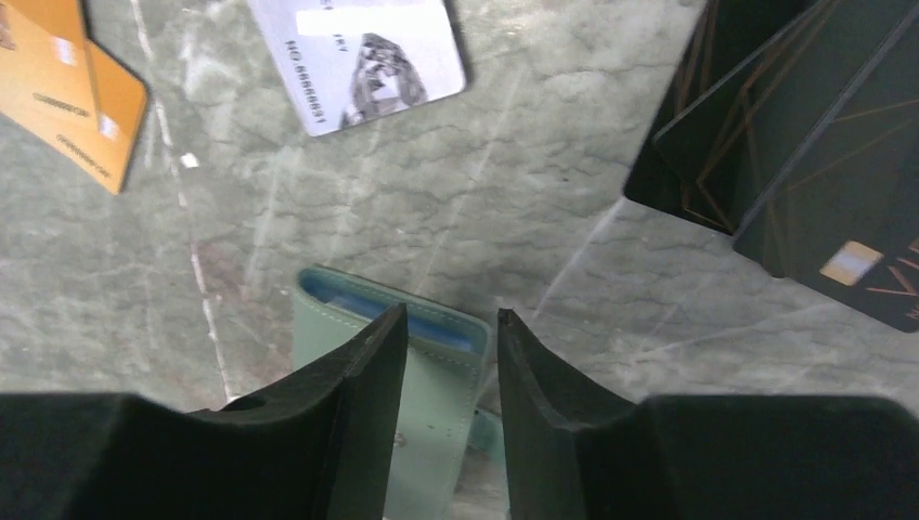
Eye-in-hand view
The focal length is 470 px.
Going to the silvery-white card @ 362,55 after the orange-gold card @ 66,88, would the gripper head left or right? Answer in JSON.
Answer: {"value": "right"}
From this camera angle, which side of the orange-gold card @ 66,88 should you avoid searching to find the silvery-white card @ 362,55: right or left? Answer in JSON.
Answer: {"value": "left"}
